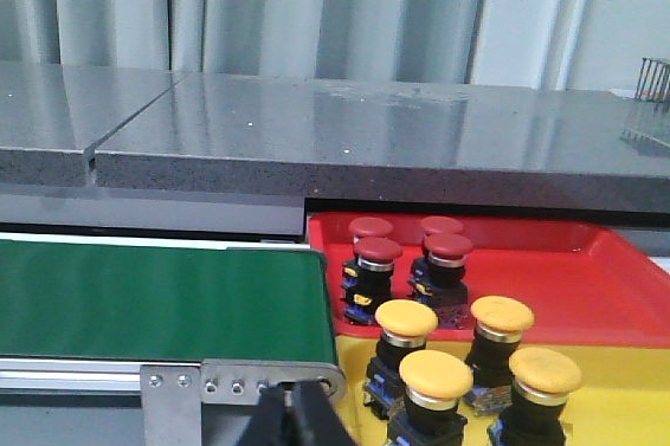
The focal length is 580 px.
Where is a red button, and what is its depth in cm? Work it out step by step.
Location: (377, 249)
Edge pixels: (354, 247), (401, 252)
Size in the image = √((401 - 354)² + (252 - 247)²) = 47 px
Real size ≈ 3.6 cm
Distance = focal length · real size / size in the image = 580 · 3.6 / 47 = 44.4 cm
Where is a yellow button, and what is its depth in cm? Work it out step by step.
Location: (435, 373)
Edge pixels: (400, 374), (471, 374)
Size in the image = 471 - 400 = 71 px
Real size ≈ 3.8 cm
Distance = focal length · real size / size in the image = 580 · 3.8 / 71 = 31.0 cm
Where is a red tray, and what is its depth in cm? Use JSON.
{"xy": [592, 289], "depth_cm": 57.2}
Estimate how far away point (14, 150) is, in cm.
59.2
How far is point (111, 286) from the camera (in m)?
0.395
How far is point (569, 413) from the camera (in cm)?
40.3
